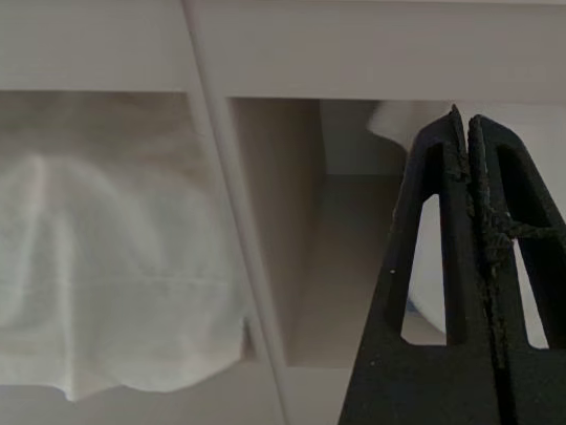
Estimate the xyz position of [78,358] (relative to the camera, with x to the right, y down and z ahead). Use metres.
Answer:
(-0.229, 0.166, 0.855)

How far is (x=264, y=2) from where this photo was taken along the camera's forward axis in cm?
48.3

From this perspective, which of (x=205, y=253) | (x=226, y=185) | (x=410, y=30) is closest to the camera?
(x=410, y=30)

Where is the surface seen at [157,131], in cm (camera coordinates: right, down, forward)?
(-13.9, -9.4, 82.3)

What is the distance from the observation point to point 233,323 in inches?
32.79

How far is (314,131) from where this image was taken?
921 millimetres

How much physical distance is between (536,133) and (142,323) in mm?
501

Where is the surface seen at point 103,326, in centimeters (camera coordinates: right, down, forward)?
(-20.0, 13.0, 84.9)

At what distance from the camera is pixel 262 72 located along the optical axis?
20.92 inches

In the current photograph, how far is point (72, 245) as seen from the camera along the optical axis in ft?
2.700

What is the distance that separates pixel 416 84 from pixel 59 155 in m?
0.453

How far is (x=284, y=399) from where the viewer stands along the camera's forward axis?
2.858 ft

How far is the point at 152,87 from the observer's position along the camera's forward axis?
56.3cm

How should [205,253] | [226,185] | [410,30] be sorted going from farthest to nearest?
[205,253] > [226,185] > [410,30]

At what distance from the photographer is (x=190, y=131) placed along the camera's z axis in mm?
818

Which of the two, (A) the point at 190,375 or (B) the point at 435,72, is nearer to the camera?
(B) the point at 435,72

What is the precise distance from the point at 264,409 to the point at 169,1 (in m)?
0.562

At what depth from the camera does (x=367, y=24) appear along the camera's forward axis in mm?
476

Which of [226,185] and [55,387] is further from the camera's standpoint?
[55,387]

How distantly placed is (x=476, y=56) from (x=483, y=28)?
0.92 inches

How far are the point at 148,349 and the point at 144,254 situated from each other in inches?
4.52

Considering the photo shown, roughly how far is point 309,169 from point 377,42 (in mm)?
416
